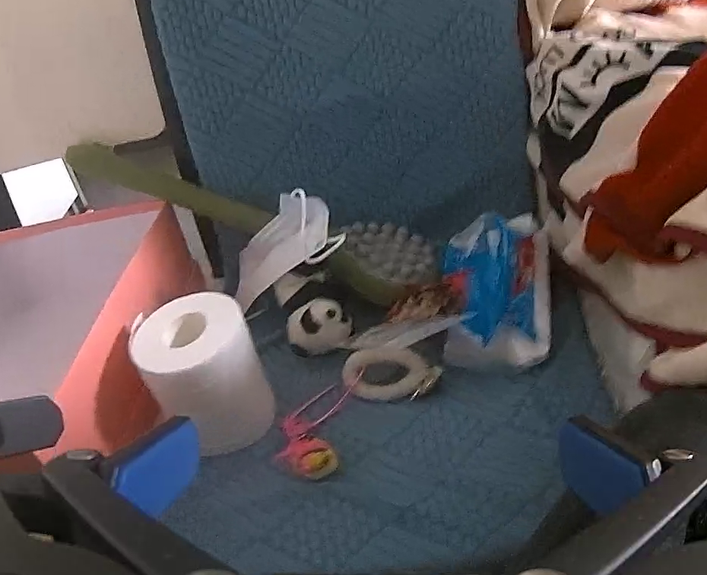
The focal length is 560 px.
Of the spot at (261, 310) and the spot at (52, 207), the shallower in depth is the spot at (261, 310).
The distance of the spot at (217, 502) from the spot at (261, 310) is about 23.0 cm.
The spot at (401, 160) sits 58.0 cm from the camera.
